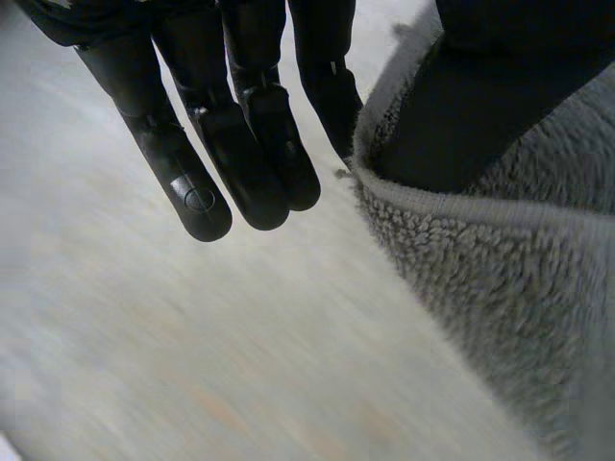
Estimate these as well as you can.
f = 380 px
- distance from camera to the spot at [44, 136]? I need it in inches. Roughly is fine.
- 33 in
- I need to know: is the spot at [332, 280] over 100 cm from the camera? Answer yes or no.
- No
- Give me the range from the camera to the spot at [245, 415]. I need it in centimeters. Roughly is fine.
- 49 cm
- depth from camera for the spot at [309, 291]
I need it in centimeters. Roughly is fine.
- 53 cm
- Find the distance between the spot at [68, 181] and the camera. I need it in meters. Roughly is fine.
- 0.76 m
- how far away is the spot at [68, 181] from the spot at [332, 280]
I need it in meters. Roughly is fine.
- 0.60 m
